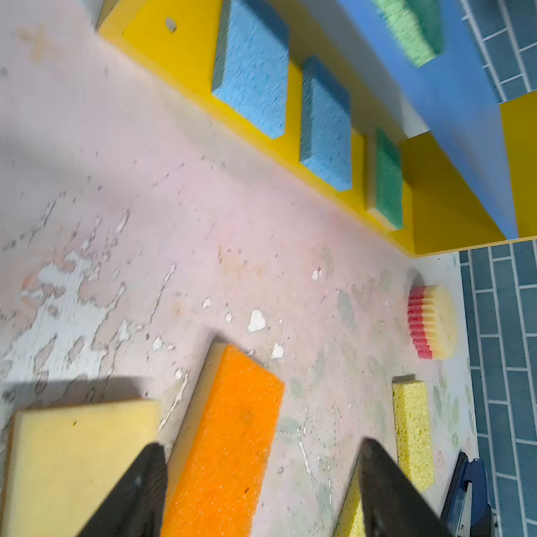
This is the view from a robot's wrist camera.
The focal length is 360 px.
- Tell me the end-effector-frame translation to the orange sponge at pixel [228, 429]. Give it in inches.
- Move 0.7 inches left, 4.9 inches down and 4.2 inches forward.
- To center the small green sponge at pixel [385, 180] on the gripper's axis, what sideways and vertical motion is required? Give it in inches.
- Move 6.7 inches right and 1.9 inches down.
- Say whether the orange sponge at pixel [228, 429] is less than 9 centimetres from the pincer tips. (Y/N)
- N
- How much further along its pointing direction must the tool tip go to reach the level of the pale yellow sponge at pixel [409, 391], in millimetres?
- 278 millimetres along the approach axis.
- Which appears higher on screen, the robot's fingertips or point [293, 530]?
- The robot's fingertips are higher in the camera image.
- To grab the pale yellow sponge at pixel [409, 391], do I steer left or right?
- Should be right.
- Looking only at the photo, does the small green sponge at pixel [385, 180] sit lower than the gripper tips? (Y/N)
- N.
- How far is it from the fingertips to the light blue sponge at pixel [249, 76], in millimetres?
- Something like 284 millimetres.
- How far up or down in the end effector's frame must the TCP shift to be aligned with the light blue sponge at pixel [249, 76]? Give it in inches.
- Move 2.9 inches up.
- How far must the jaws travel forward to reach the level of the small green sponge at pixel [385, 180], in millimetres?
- Approximately 390 millimetres.
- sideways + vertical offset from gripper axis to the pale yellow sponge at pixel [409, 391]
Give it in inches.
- You'd move 7.9 inches right and 10.9 inches down.
